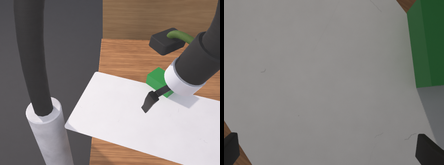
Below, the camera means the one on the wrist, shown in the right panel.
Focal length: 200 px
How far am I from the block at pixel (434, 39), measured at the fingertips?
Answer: It's 13.2 centimeters.
